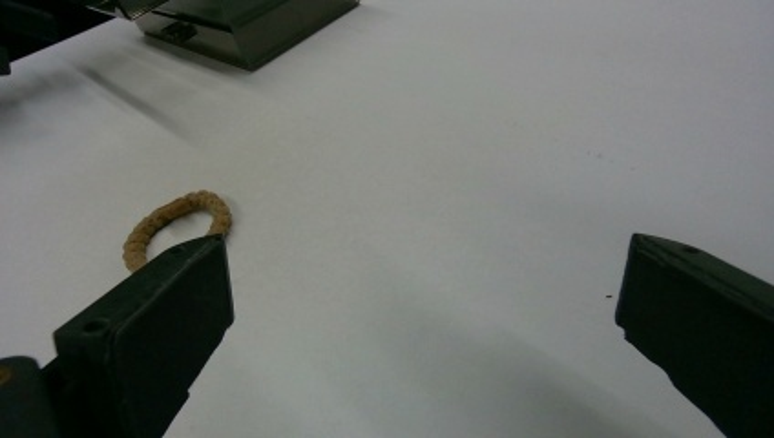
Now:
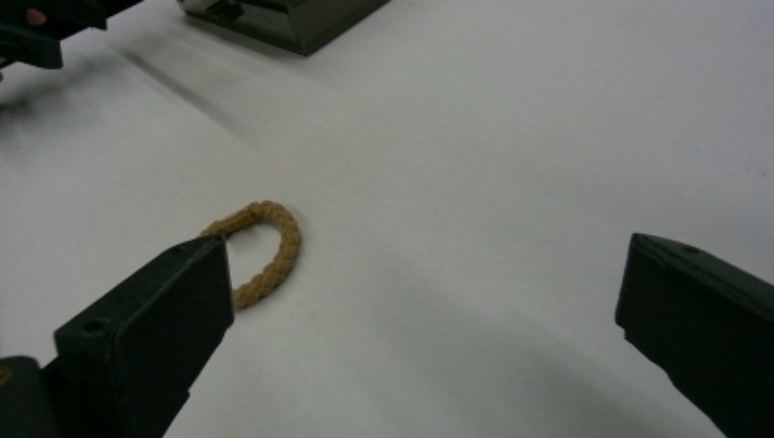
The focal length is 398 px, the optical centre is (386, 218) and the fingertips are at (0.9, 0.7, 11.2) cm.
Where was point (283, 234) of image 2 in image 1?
[214, 217]
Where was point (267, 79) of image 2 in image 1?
[215, 91]
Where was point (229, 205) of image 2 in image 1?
[170, 196]
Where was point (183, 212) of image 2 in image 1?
[128, 205]
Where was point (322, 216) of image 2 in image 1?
[251, 202]
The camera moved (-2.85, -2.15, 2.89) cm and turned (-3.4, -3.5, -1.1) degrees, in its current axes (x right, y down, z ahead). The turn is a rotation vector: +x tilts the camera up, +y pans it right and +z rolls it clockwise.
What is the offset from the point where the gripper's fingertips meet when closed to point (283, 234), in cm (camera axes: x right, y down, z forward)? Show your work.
Match in image 1: (214, 217)
Lens distortion: small
Corrected for the turn = (214, 217) rotated by (3.4, 3.5, 1.1) degrees = (242, 191)
Parallax in y = 191 - 234 = -43 px
Pixels from centre = 191 - 218 = -27 px
Depth = (focal length * move down - pixels from centre * move ahead) / parallax = (398 * (-2.15) - (-27) * 2.89) / (-43) = (-855.7 - (-78.03)) / (-43) = -777.67 / (-43) = 18.1 cm
Right of the camera = (x - centre x) * depth / focal length = (283 - 386) * 18.1 / 398 = -4.7 cm
Down from the camera = (y - centre y) * depth / focal length = (234 - 218) * 18.1 / 398 = 0.7 cm
From the fingertips = (right, down, depth) - fingertips = (-4.7, 0.7, 18.1) - (0.9, 0.7, 11.2) = (-5.6, 0.0, 6.9) cm
Between the fingers? no
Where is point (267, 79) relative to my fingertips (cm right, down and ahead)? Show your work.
Match in image 1: (215, 91)
Lens distortion: small
Corrected for the turn = (215, 91) rotated by (3.4, 3.5, 1.1) degrees = (243, 65)
Parallax in x = 243 - 267 = -24 px
Pixels from centre = 243 - 386 = -143 px
Depth = (focal length * move right - pixels from centre * move ahead) / parallax = (398 * (-2.85) - (-143) * 2.89) / (-24) = (-1134.3 - (-413.27)) / (-24) = -721.03 / (-24) = 30.0 cm
Right of the camera = (x - centre x) * depth / focal length = (267 - 386) * 30.0 / 398 = -9.0 cm
Down from the camera = (y - centre y) * depth / focal length = (79 - 218) * 30.0 / 398 = -10.5 cm
From the fingertips = (right, down, depth) - fingertips = (-9.0, -10.5, 30.0) - (0.9, 0.7, 11.2) = (-9.9, -11.2, 18.8) cm
Between the fingers? no
